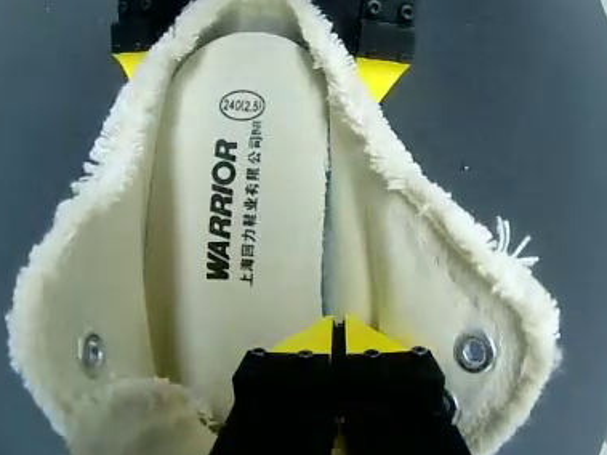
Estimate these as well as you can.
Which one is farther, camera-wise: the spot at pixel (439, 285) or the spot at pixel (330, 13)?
The spot at pixel (330, 13)

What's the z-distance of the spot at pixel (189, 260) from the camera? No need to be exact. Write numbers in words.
Eleven centimetres

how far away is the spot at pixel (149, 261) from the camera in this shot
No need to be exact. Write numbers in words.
Eleven centimetres

